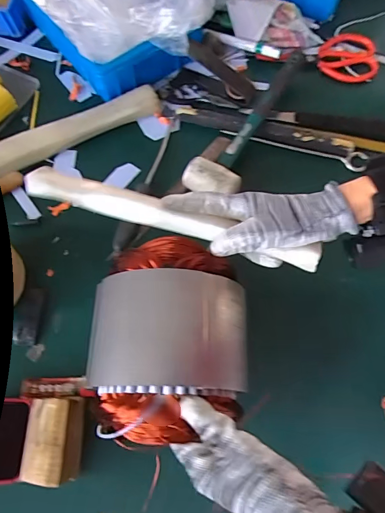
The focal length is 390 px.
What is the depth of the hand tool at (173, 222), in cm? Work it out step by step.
Opposite edges: (24, 179), (318, 263)
True span across the view ≈ 30.0 cm
Span in the image = √((318 − 24)² + (263 − 179)²) = 306 px
Depth = focal length × true span / span in the image = 390 × 30.0 / 306 = 38.2 cm
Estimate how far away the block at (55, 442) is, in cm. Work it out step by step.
Opposite edges: (61, 398), (46, 487)
True span across the view ≈ 9.8 cm
Span in the image = √((61 − 46)² + (487 − 398)²) = 90 px
Depth = focal length × true span / span in the image = 390 × 9.8 / 90 = 42.5 cm
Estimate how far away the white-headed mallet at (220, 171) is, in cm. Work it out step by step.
Opposite edges: (305, 58), (183, 187)
True span across the view ≈ 26.4 cm
Span in the image = √((305 − 183)² + (187 − 58)²) = 178 px
Depth = focal length × true span / span in the image = 390 × 26.4 / 178 = 57.8 cm
